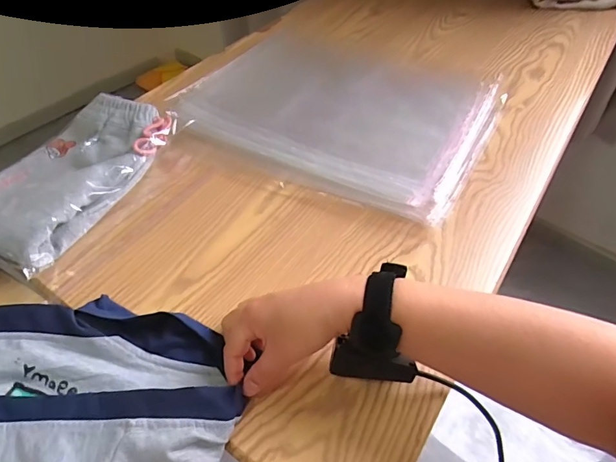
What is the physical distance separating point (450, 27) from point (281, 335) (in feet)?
2.545

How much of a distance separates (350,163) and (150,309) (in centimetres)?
30.5

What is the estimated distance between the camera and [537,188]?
543mm

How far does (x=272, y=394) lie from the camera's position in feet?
1.194

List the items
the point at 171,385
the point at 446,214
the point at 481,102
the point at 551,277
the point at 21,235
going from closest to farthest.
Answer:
1. the point at 171,385
2. the point at 21,235
3. the point at 446,214
4. the point at 481,102
5. the point at 551,277

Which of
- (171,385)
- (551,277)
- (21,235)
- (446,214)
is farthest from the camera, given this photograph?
(551,277)

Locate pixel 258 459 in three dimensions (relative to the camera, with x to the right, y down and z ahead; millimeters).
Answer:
(-40, 182, 331)

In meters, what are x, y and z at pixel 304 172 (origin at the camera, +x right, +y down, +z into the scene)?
(-0.005, -0.076, 0.542)

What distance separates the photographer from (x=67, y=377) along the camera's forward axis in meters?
0.365

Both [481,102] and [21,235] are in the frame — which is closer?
[21,235]

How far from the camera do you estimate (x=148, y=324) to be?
39.6 centimetres

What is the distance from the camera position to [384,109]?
0.646 meters

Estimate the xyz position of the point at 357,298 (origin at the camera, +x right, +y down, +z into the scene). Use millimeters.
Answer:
(37, 50, 311)

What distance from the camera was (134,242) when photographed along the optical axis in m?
0.475

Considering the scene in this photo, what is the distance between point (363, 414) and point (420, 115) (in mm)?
445

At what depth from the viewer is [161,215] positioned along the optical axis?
506 mm

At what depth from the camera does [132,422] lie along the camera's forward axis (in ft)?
1.068

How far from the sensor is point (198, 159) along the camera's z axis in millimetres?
567

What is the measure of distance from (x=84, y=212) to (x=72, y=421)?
232mm

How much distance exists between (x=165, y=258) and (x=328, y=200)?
205 mm

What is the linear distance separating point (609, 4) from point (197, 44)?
192.1 centimetres

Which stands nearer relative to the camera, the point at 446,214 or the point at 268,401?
the point at 268,401
